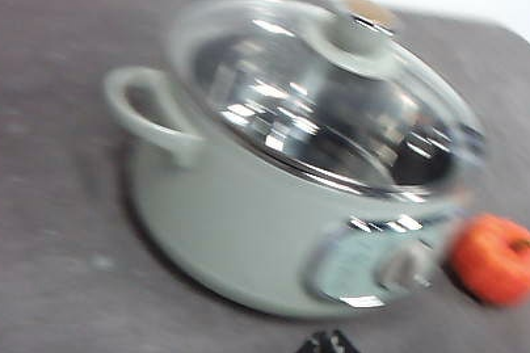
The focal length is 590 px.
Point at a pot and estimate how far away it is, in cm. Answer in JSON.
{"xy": [239, 230], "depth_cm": 36.1}
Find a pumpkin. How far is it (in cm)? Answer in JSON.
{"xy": [500, 260], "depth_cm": 50.3}
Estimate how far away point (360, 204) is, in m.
0.339
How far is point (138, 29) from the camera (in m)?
0.666
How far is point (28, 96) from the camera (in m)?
0.516
